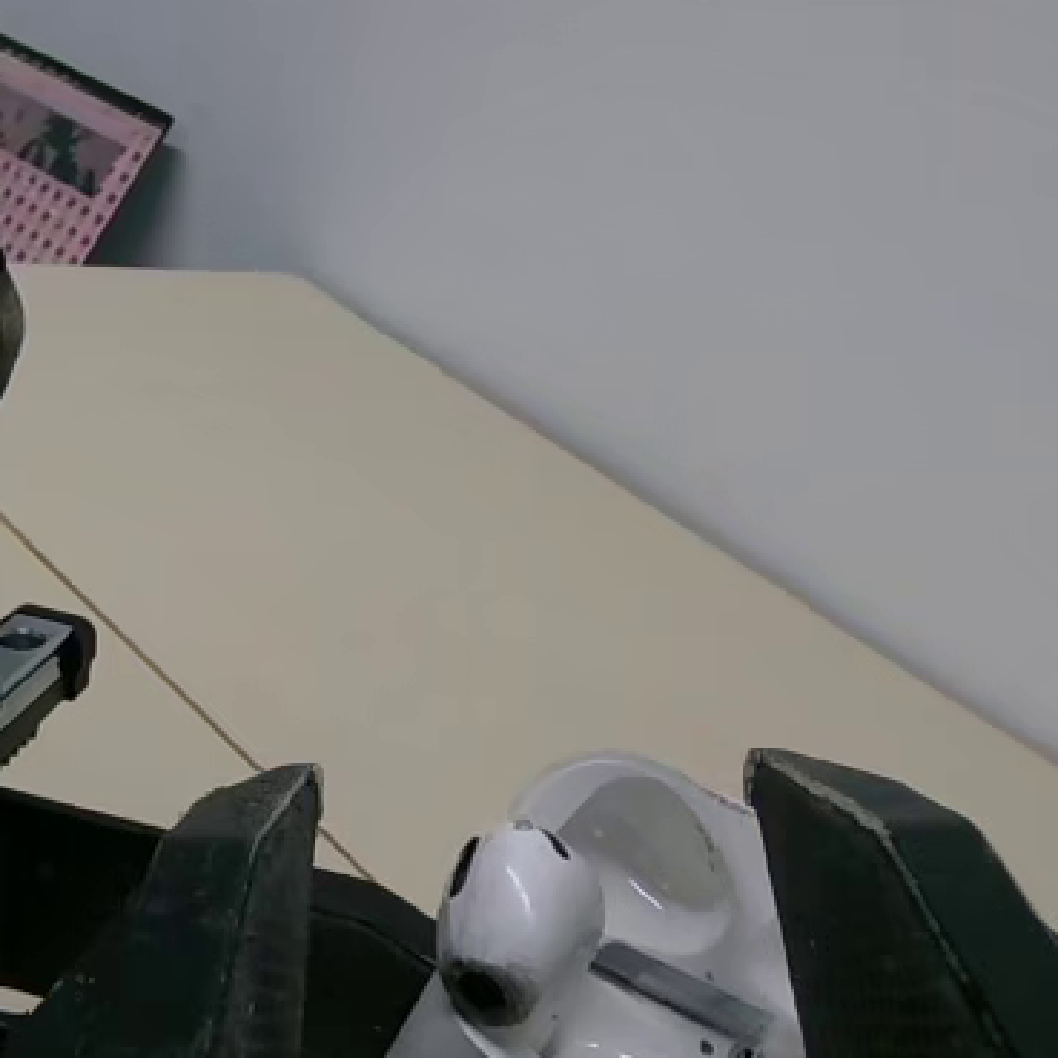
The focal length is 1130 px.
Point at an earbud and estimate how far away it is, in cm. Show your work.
Pixel: (520, 930)
Edges: (470, 1018), (559, 841)
Span in the image = √((559 − 470)² + (1018 − 841)²) = 198 px
True span ≈ 1.7 cm
Distance from the camera = focal length × true span ÷ span in the image = 1130 × 1.7 ÷ 198 = 9.7 cm
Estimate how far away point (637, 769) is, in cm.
11.9
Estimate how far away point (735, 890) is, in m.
0.115
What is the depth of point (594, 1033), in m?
0.105
